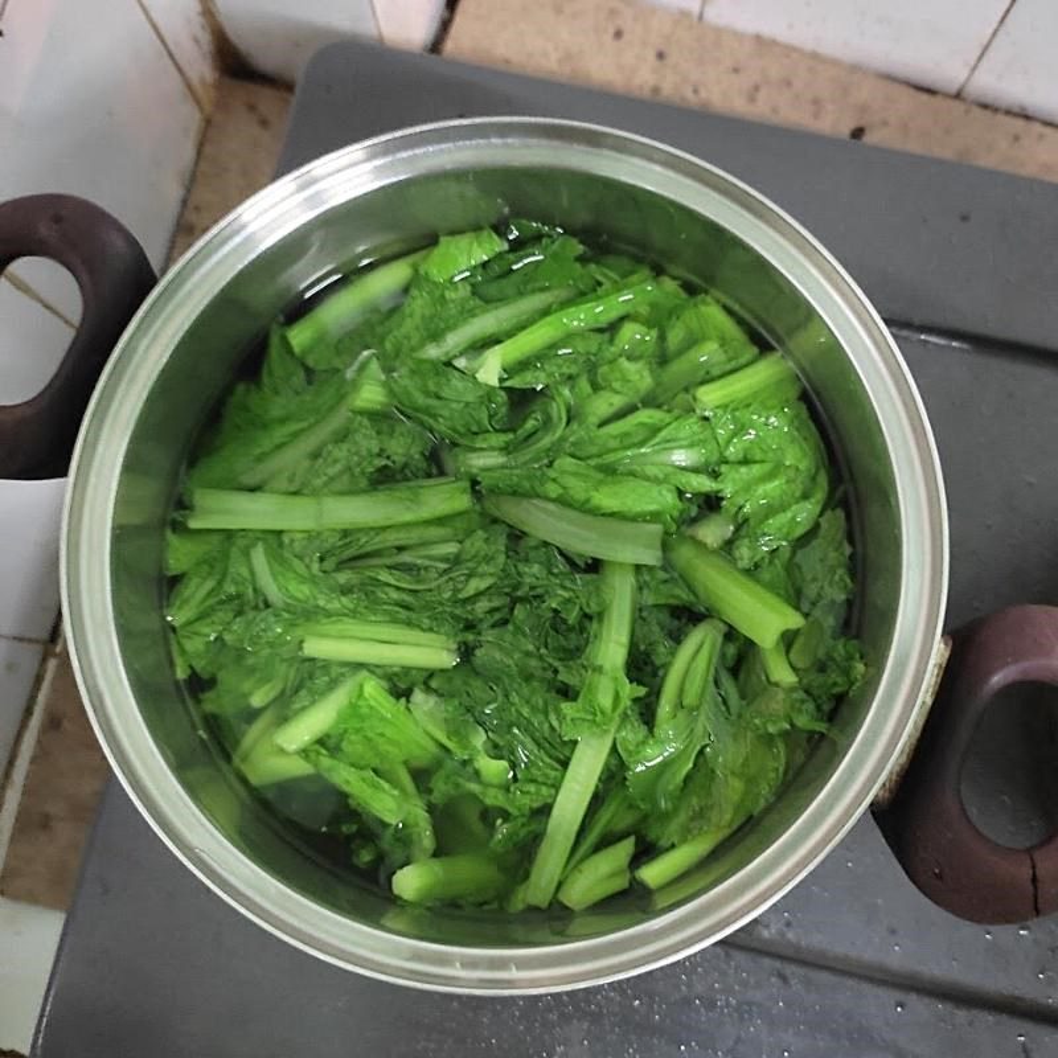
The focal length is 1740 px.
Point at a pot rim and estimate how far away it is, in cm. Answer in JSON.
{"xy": [154, 356], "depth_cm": 44.9}
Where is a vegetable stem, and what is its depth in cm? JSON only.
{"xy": [589, 745], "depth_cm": 44.9}
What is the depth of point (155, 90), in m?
0.545
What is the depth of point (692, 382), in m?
0.478
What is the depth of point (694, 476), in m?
0.465
